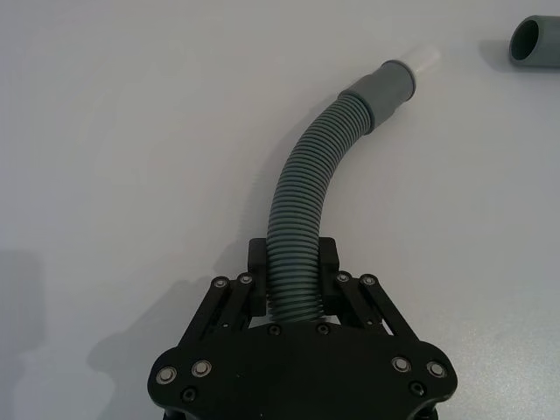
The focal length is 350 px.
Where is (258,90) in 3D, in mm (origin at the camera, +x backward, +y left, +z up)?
(-208, 12, 73)

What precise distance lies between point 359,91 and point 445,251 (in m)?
0.093

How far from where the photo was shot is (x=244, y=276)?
149 millimetres

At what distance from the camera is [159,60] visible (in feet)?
0.679

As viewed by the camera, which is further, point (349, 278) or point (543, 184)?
point (543, 184)

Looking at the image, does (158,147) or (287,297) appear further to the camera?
(158,147)

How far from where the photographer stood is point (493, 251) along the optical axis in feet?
0.587

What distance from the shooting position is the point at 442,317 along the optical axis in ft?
0.537

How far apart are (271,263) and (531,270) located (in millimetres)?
136

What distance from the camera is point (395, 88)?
181 mm

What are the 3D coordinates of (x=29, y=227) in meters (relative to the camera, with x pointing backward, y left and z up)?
(-0.166, 0.122, -0.008)

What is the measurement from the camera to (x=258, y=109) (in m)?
0.204

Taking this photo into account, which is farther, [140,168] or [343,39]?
[343,39]

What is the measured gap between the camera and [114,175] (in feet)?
0.590

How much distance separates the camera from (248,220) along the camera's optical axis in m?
0.180

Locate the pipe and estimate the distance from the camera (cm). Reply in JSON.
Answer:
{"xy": [297, 218], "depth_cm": 15.9}

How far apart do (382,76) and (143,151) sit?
5.29 inches

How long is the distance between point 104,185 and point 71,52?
91 mm
